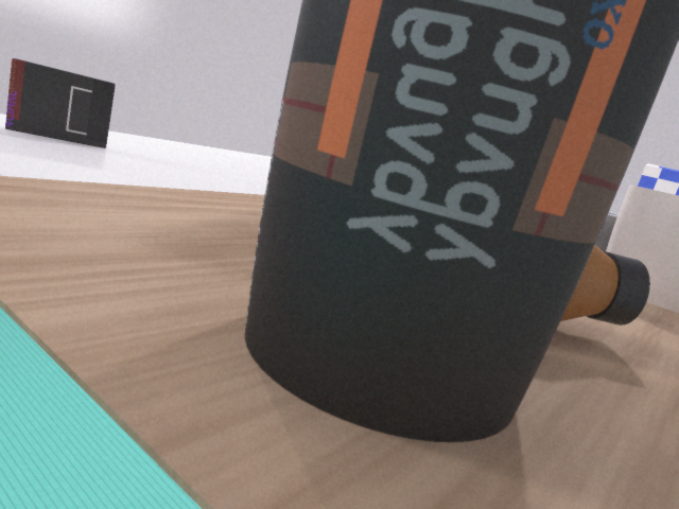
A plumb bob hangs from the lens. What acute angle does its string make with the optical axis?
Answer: Roughly 76 deg
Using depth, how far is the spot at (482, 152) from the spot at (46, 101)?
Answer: Roughly 0.386 meters
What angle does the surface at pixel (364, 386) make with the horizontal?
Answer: Roughly 85 deg
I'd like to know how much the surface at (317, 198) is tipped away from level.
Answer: Roughly 87 deg
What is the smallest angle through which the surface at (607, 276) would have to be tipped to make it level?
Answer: Roughly 66 deg
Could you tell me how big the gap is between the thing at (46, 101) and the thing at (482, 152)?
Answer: Roughly 0.297 meters
